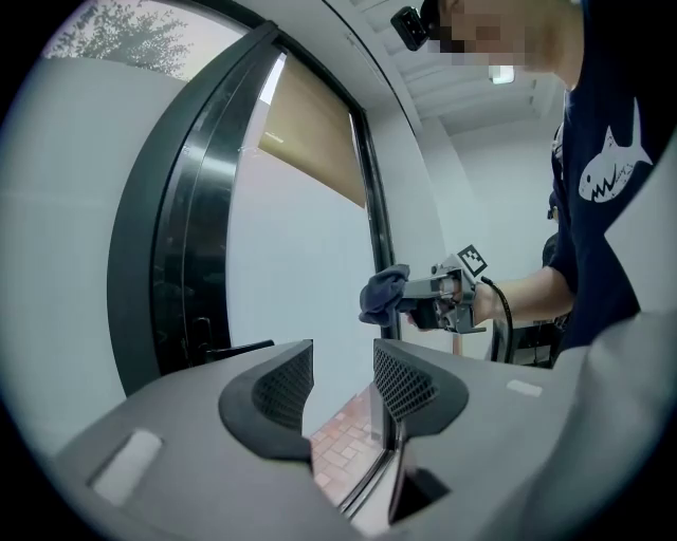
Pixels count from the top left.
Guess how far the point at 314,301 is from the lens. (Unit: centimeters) 46.0 cm
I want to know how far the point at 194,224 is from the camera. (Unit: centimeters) 21.1 cm
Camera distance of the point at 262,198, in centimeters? 36.0 cm
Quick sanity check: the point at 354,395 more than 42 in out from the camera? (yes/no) No
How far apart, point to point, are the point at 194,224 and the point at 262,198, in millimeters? 188 mm
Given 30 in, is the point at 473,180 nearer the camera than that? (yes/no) No
